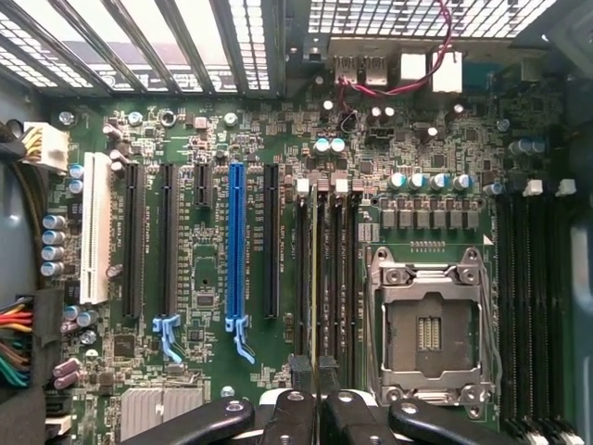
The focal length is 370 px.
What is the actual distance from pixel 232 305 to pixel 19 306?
0.111m

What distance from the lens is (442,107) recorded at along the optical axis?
0.224 m

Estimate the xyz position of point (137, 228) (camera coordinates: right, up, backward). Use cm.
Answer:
(-9.2, -0.1, -21.2)

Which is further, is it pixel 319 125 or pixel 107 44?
pixel 319 125

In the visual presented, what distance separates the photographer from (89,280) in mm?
206

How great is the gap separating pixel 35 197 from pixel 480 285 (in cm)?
27.0

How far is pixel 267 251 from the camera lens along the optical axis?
8.55 inches

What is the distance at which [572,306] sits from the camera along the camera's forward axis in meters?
0.225

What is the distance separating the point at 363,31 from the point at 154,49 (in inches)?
4.16

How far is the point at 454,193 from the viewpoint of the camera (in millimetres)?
227

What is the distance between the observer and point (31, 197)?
0.689 ft

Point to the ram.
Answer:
(314,278)

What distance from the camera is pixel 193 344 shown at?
0.715 ft

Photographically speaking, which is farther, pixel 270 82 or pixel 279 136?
pixel 279 136

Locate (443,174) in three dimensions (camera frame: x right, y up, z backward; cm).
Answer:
(8.9, 3.1, -22.0)

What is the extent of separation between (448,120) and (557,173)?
0.253ft

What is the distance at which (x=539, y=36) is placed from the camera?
190 millimetres

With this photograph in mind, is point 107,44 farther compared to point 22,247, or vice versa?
point 22,247

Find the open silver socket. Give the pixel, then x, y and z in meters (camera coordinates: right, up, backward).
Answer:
(430, 329), at (0.082, -0.062, -0.221)
